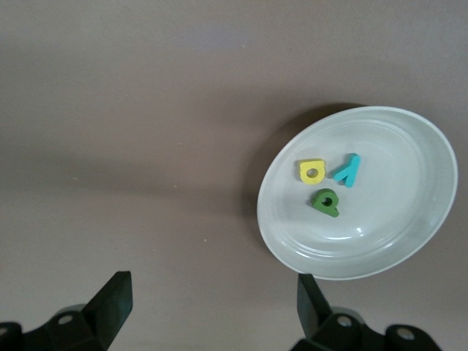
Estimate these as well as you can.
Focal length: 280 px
Q: the beige plate, width
A: approx. 19.6 centimetres
Q: Checking: how far is the beige plate from my camera right now?
A: approx. 31.3 centimetres
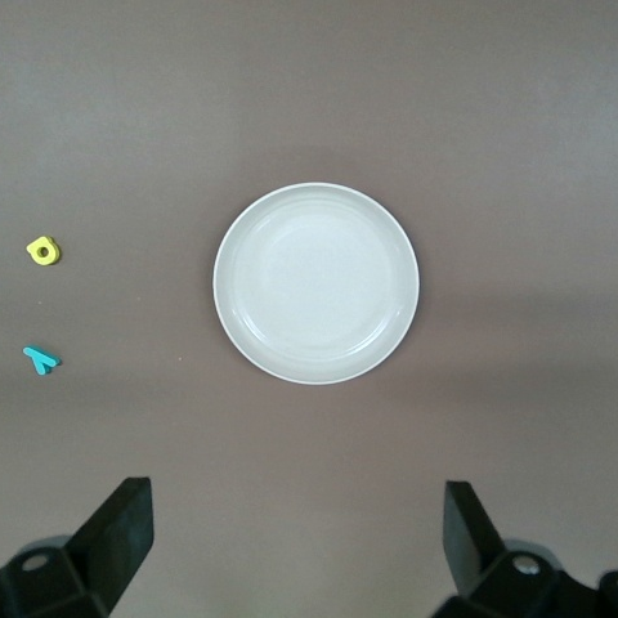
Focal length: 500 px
Q: Checking: how far is the beige plate from my camera right now?
A: approx. 49.9 centimetres
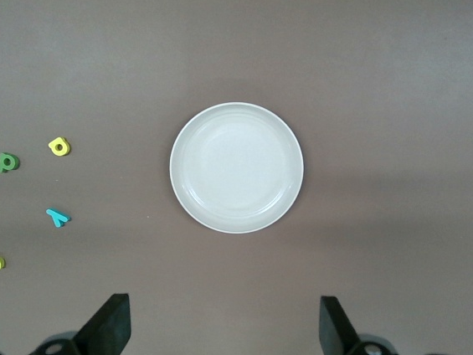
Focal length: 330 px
Q: Checking: how far is the beige plate from my camera right now?
A: approx. 49.9 centimetres
